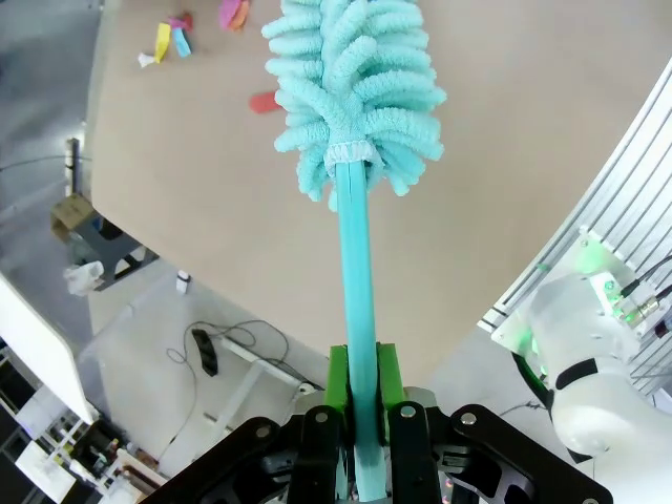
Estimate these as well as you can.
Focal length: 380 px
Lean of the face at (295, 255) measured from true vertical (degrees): 90
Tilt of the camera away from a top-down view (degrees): 35
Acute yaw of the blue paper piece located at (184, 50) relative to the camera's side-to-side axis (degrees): 72
